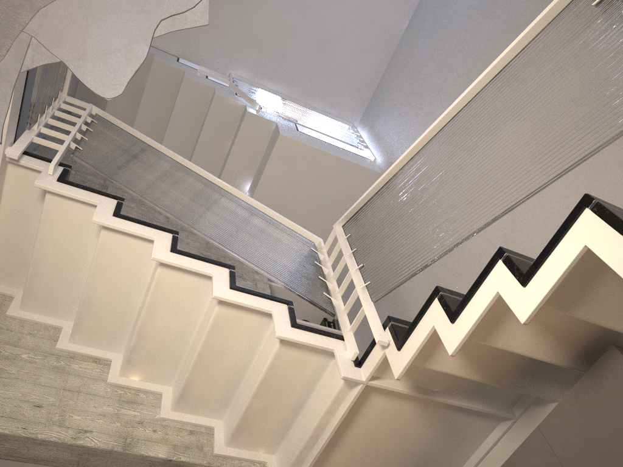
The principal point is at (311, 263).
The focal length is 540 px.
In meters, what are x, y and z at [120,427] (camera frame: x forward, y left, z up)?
(2.65, 0.94, -0.81)

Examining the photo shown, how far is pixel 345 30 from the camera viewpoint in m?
5.41

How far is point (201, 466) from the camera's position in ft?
8.84

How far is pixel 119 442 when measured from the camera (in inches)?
102

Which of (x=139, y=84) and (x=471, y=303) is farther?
(x=139, y=84)

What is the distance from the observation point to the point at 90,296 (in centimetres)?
279

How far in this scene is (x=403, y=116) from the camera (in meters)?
4.94

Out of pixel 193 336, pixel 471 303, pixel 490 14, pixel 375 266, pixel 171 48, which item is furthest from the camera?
pixel 171 48

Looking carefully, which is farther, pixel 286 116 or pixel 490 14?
pixel 286 116

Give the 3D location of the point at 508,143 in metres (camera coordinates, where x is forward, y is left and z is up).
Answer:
(1.83, -0.67, 0.41)

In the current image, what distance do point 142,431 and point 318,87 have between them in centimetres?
413

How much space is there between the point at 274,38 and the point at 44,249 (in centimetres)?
350

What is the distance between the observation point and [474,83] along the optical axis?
2.11 m

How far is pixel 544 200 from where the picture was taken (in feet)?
9.70

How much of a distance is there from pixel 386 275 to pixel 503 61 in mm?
959

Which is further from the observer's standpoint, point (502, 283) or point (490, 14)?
point (490, 14)

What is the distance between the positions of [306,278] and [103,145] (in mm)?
1405

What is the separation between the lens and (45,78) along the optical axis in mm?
2728

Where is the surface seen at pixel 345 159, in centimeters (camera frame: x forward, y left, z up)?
(489, -31, 95)

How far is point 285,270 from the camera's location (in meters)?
2.78

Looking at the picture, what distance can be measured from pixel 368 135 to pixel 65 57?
5.01 m

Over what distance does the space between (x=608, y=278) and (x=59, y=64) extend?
2866 millimetres

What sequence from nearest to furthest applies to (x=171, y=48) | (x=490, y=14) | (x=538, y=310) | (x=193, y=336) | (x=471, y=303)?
(x=538, y=310), (x=471, y=303), (x=193, y=336), (x=490, y=14), (x=171, y=48)
